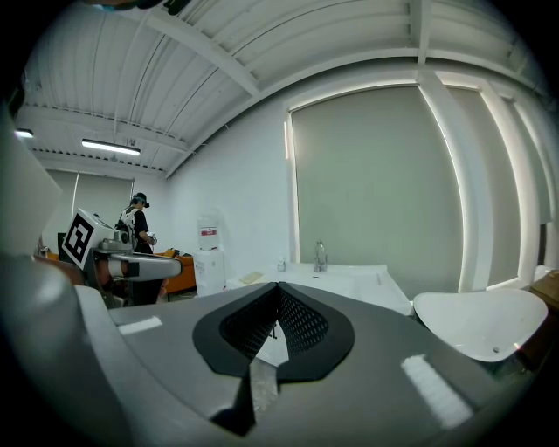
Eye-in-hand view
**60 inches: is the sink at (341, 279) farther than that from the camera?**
No.

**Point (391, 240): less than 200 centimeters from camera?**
Yes.

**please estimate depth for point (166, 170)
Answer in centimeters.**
308.0 centimeters.

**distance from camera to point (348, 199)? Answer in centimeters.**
104.5 centimeters.

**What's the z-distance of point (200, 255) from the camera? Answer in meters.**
1.440 meters.

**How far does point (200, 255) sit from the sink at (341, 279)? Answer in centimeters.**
153.6 centimeters.

